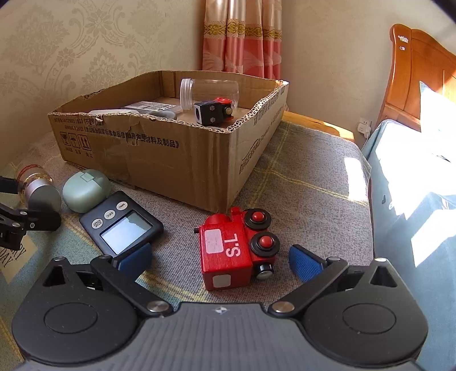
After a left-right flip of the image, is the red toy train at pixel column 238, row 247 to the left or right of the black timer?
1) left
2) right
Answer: 1
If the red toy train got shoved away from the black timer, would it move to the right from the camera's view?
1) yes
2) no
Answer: 1
